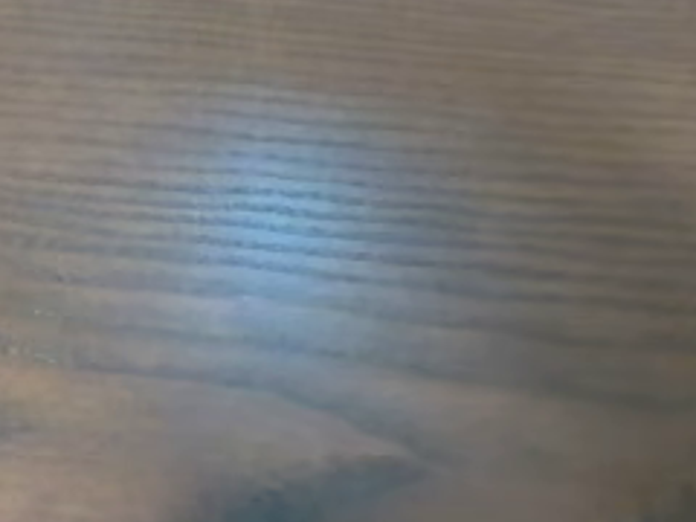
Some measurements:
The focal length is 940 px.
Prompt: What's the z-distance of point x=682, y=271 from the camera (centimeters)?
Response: 21.8

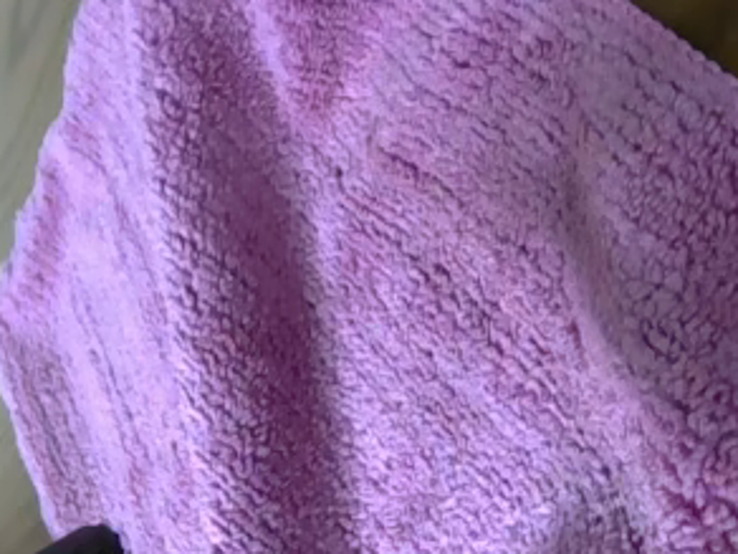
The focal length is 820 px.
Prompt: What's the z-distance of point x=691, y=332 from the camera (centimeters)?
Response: 10.7

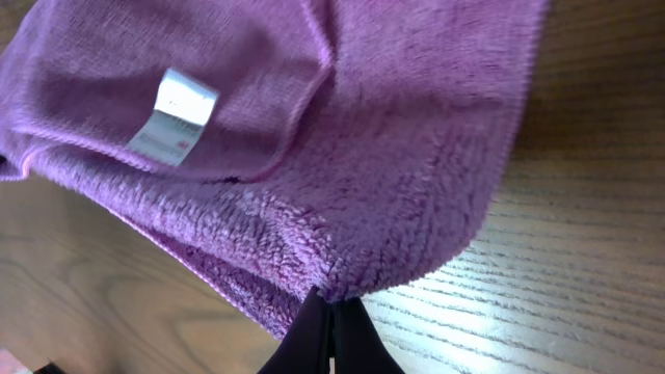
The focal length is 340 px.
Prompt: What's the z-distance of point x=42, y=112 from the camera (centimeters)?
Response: 17.3

